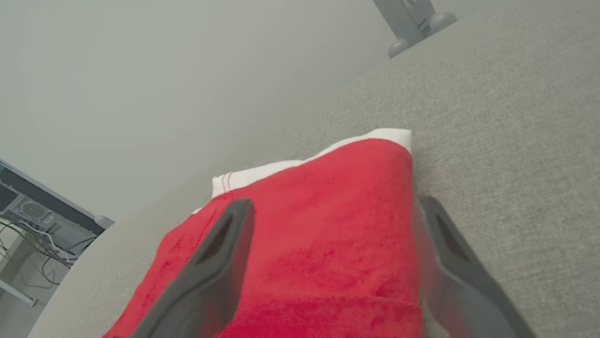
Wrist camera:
**Do you have the garment in sight?**
yes

**What's nearer the camera in this picture, the surface at (102, 142) or the surface at (130, 6)? Answer in a sentence.**
The surface at (130, 6) is closest.

**Estimate how far from the lens the surface at (108, 250) is. Tell me briefly.**
Approximately 529 millimeters.

